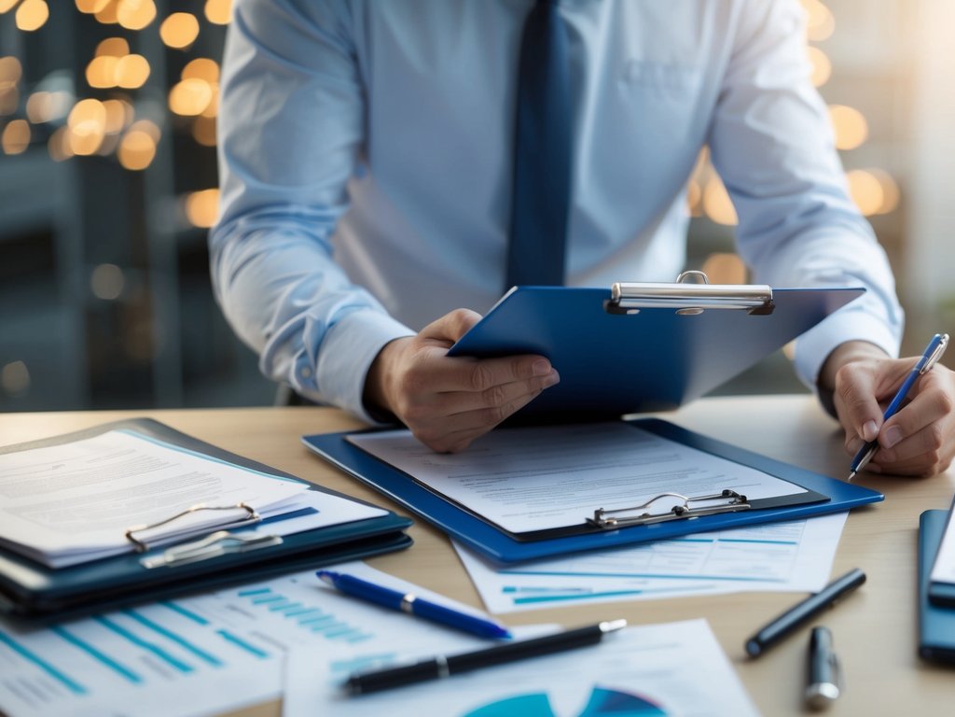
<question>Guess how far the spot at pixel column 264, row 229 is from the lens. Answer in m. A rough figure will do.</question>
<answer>approx. 1.22m</answer>
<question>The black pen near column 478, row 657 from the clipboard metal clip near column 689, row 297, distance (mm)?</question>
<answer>approx. 285mm</answer>
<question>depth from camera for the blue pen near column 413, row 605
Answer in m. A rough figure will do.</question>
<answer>approx. 0.77m</answer>
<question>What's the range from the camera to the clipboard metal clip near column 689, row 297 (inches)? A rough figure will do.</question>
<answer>approx. 36in</answer>
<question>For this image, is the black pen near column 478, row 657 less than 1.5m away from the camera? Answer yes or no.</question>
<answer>yes</answer>
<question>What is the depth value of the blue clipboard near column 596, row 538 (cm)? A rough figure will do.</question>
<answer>approx. 86cm</answer>
